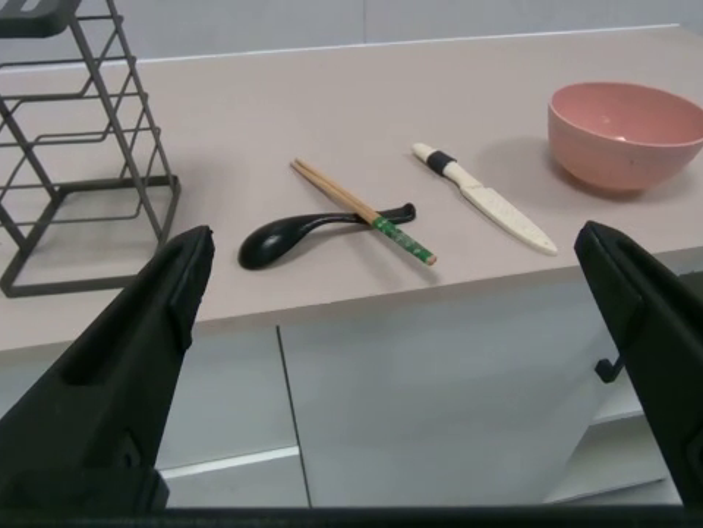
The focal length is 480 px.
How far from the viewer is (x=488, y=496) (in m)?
0.743

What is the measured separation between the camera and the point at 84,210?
0.456 metres

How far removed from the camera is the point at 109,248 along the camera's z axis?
0.412m

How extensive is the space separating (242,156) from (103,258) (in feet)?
0.635

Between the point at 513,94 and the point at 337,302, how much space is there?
0.459 meters

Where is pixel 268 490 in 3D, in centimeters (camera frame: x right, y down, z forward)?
(-9.9, 27.0, 56.8)

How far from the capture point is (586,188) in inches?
18.66

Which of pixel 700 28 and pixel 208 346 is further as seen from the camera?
pixel 700 28

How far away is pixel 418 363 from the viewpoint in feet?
1.486

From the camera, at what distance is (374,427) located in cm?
52.1

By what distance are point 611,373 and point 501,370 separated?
0.135 m

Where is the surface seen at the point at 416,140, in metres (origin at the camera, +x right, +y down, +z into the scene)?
(0.076, -0.144, 0.557)

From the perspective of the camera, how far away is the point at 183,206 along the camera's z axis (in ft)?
1.512

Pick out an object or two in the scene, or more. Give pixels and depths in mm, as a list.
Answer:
- spoon (300, 233): 393 mm

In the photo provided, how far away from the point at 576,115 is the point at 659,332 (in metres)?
0.481

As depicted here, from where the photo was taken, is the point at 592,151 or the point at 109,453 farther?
the point at 592,151

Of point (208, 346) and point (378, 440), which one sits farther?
point (378, 440)

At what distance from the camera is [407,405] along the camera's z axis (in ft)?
1.651
